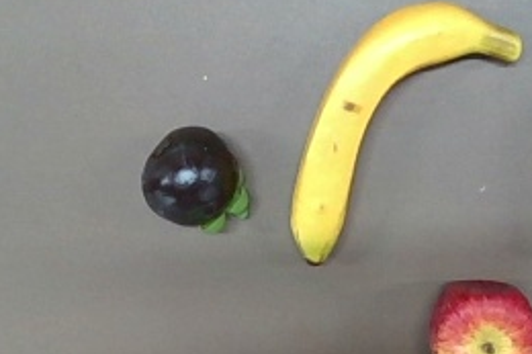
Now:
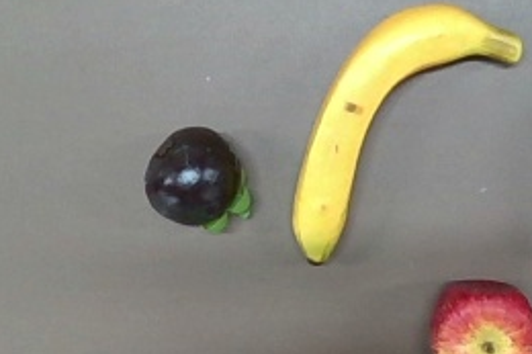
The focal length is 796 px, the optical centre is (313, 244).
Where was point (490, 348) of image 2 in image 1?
[490, 349]
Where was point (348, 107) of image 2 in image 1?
[347, 106]
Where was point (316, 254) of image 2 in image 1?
[314, 255]
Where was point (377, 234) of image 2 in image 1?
[376, 234]
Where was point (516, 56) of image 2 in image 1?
[516, 54]
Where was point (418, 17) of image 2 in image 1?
[417, 15]
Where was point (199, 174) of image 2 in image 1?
[196, 174]
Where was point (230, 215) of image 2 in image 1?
[227, 216]
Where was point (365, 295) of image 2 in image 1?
[364, 296]
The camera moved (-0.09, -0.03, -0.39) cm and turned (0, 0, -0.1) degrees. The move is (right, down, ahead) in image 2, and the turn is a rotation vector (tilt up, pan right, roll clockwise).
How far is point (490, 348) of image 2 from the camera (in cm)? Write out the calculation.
Match in image 1: (490, 349)
Lens distortion: small
Without the rotation = (490, 349) rotated by (0, 0, 0.1) degrees = (490, 349)
Shift in y = 349 − 348 = 1 px, too small to triangulate
Estimated depth ≈ 47.2 cm
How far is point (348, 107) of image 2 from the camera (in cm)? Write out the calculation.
Match in image 1: (347, 106)
Lens distortion: small
Without the rotation = (347, 106) rotated by (0, 0, 0.1) degrees = (347, 106)
Shift in x = 347 − 348 = -1 px, too small to triangulate
Estimated depth ≈ 47.9 cm
